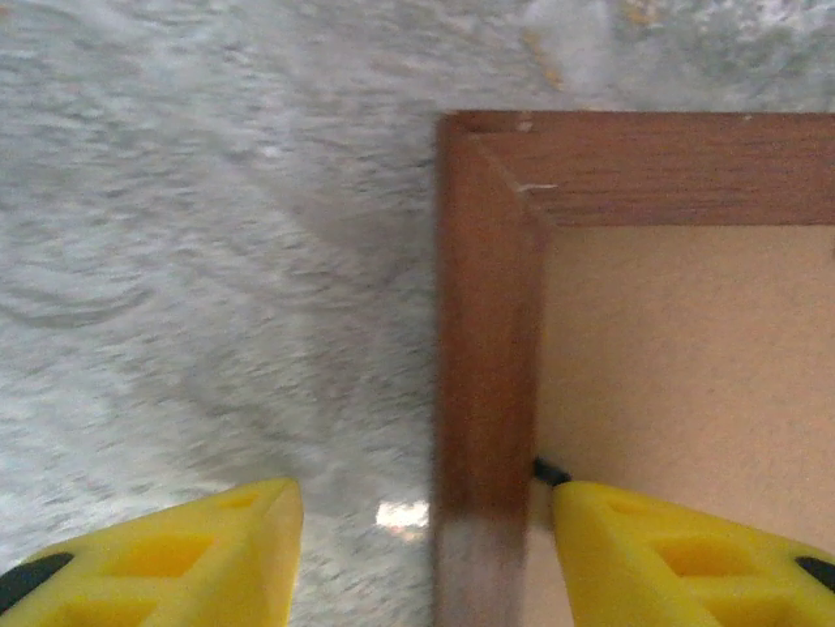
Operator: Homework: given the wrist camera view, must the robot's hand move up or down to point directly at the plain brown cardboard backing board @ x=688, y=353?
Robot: up
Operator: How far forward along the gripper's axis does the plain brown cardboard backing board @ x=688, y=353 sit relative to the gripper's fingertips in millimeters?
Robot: 13 millimeters
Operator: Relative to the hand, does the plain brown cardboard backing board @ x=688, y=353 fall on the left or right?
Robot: right
